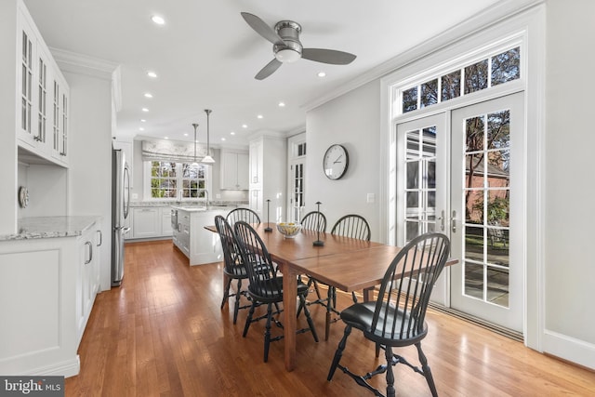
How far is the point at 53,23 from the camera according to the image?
2.47 m

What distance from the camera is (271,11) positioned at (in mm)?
2271

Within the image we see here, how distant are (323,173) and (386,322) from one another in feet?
10.2

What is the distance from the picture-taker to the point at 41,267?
1.68m

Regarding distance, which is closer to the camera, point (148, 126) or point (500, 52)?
point (500, 52)

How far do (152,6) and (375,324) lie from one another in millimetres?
2876

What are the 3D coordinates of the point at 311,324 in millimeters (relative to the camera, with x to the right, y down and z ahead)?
(114, 999, 2127)

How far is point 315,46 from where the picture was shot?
2857 mm

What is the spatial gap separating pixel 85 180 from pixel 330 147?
3.25m

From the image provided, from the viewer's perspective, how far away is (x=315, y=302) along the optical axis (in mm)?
2496

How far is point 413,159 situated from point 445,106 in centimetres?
64

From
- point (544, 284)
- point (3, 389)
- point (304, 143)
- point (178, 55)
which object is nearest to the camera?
point (3, 389)

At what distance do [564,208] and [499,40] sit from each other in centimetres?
150

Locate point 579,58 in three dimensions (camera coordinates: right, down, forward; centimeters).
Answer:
(197, -98, 188)

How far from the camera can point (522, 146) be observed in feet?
7.39

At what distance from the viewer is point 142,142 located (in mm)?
7012

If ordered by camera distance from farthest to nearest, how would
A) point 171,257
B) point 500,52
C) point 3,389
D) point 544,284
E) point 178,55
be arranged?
1. point 171,257
2. point 178,55
3. point 500,52
4. point 544,284
5. point 3,389

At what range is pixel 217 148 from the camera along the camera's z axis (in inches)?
313

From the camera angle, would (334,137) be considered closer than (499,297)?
No

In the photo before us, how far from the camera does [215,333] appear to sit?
231 cm

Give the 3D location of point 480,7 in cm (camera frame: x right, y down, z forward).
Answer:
(152, -159, 225)

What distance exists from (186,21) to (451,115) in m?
2.70

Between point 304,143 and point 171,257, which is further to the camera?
point 304,143
